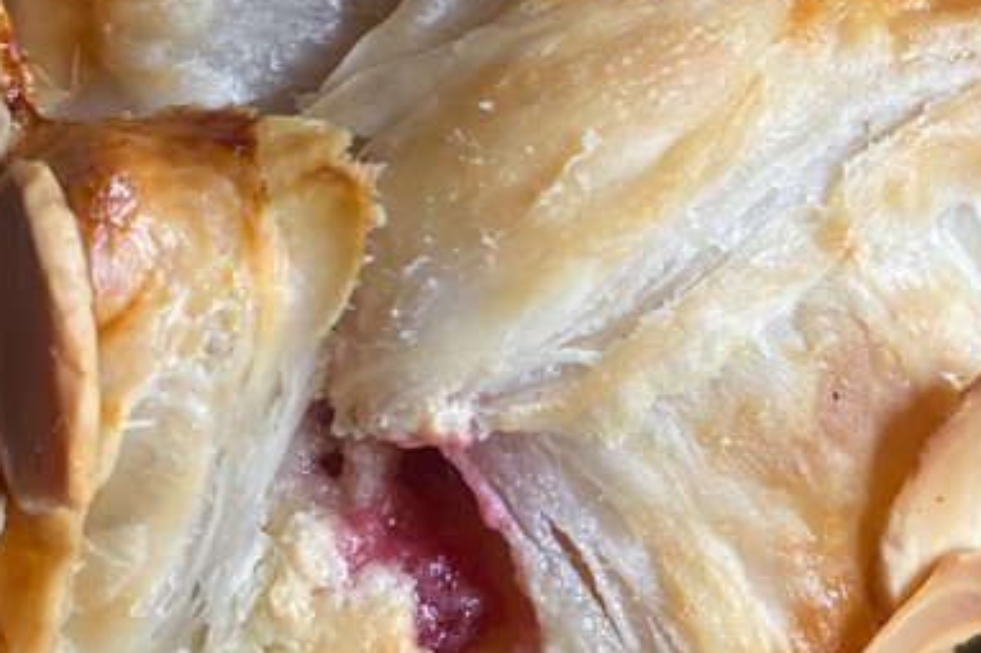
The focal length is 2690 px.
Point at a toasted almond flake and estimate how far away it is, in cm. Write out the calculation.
Position in the image: (39, 341)
Edges: (24, 162), (52, 508)
Apparent span = √((52 - 24)² + (508 - 162)²) = 347 px
Physical span ≈ 2.0 cm
Distance from the camera = focal length · physical span / apparent span = 2690 · 2.0 / 347 = 15.5 cm
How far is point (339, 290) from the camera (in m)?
0.16
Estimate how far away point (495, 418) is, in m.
0.16
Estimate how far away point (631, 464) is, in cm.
16.7
